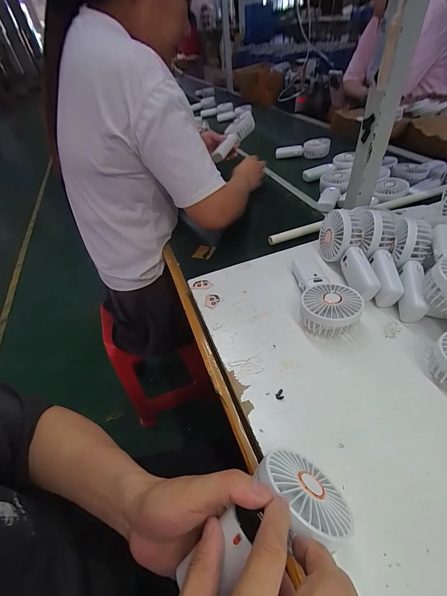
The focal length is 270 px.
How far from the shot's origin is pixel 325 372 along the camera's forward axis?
1.155 ft

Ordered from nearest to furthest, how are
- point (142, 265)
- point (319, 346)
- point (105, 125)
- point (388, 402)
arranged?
1. point (388, 402)
2. point (319, 346)
3. point (105, 125)
4. point (142, 265)

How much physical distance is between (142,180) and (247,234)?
0.981 ft

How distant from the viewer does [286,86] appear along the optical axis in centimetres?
177.1

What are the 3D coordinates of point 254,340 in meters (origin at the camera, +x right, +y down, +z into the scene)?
(0.048, 0.074, 0.408)

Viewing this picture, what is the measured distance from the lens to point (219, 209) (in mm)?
622

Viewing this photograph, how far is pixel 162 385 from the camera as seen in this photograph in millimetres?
1260

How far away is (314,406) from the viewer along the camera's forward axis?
316 mm

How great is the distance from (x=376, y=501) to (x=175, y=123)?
0.63 metres

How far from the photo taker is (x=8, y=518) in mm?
212

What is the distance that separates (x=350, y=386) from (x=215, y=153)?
0.75 meters

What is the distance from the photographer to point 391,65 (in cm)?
45.8

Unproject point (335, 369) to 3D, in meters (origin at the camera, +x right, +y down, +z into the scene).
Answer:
(0.155, 0.105, 0.355)

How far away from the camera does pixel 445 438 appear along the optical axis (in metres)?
0.28

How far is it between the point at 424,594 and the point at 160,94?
736 mm

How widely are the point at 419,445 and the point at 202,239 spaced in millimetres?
659

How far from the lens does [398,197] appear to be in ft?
2.38

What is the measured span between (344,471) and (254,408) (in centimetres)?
11.9

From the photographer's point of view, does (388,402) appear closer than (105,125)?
Yes

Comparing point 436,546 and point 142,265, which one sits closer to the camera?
point 436,546

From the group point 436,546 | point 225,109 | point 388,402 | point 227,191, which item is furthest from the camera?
point 225,109

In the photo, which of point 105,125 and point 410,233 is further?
point 105,125

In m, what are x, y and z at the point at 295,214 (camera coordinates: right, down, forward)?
(0.197, -0.208, 0.785)
